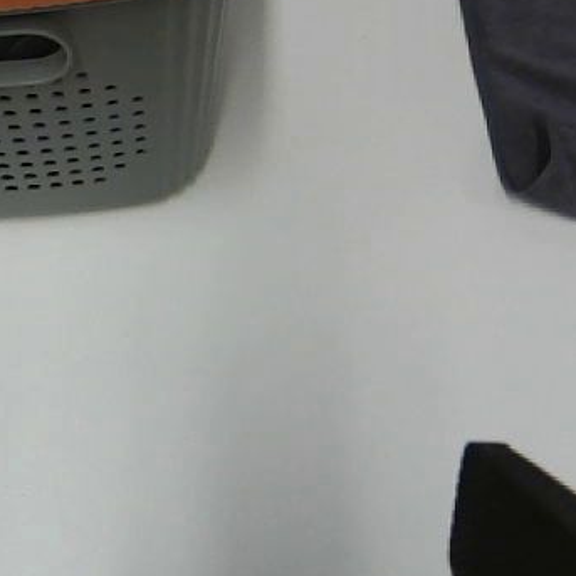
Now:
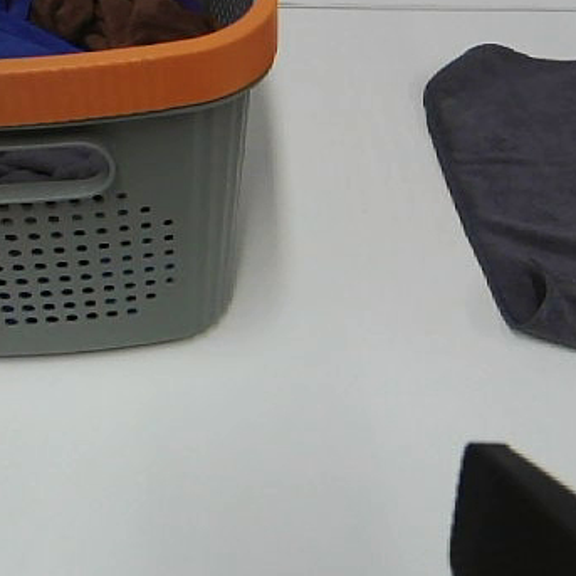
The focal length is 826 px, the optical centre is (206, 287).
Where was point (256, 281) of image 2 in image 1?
[237, 127]
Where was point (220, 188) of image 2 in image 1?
[198, 62]
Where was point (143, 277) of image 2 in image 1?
[111, 150]
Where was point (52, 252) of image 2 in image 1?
[6, 129]
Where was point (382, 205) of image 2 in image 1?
[383, 32]
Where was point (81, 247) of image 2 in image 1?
[39, 124]
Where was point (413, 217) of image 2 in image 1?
[417, 48]
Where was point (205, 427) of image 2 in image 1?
[178, 300]
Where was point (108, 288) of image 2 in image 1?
[72, 160]
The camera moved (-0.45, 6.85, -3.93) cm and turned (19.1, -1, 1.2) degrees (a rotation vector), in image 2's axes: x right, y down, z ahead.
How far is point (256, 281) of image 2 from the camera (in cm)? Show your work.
Same point in image 1: (237, 127)
Lens distortion: small
Without the rotation = (237, 127) rotated by (-19.1, 1, -1.2) degrees = (251, 404)
Shift in y = 404 - 281 = 123 px
Pixels from centre = 404 - 287 = 117 px
Depth = (focal length * move down - pixels from centre * move ahead) / shift = (826 * 6.85 - 117 * (-3.93)) / 123 = (5658.1 - (-459.81)) / 123 = 6117.91 / 123 = 49.7 cm
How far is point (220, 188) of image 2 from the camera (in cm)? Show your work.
Same point in image 1: (198, 62)
Lens distortion: small
Without the rotation = (198, 62) rotated by (-19.1, 1, -1.2) degrees = (211, 343)
Shift in y = 343 - 188 = 155 px
Pixels from centre = 343 - 287 = 56 px
Depth = (focal length * move down - pixels from centre * move ahead) / shift = (826 * 6.85 - 56 * (-3.93)) / 155 = (5658.1 - (-220.08)) / 155 = 5878.18 / 155 = 37.9 cm
